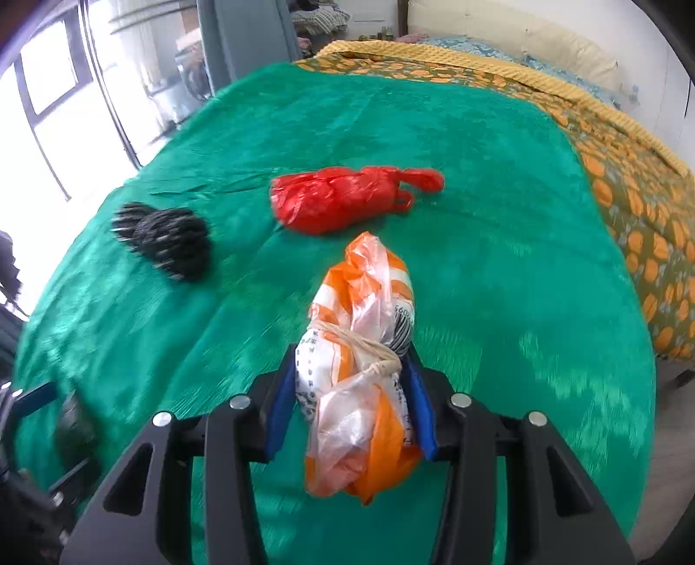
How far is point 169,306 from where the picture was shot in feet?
0.51

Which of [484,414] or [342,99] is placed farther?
[342,99]

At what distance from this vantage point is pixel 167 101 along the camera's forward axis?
5.432 ft

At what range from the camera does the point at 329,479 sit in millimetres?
73

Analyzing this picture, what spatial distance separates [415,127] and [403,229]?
180 millimetres

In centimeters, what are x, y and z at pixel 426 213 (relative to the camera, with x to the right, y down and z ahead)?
(5.7, -5.3, 18.2)

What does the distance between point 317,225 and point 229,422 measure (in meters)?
0.13

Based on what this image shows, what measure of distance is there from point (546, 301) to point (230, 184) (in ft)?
0.91

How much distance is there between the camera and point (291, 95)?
15.10 inches

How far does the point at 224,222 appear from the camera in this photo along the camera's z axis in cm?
19.7

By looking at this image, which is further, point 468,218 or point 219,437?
point 468,218

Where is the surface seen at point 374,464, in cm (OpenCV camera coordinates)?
(0.8, 5.6, 7.2)

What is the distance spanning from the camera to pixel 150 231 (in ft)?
0.43

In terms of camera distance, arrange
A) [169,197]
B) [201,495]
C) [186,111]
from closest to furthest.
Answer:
[201,495]
[169,197]
[186,111]

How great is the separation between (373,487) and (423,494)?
0.116 ft

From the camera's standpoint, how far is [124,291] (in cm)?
16.6

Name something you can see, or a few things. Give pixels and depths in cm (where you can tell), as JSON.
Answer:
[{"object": "red plastic bag", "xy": [344, 198], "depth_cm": 15.9}, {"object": "orange-patterned blanket", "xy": [630, 173]}]

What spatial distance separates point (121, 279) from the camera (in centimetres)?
17.5
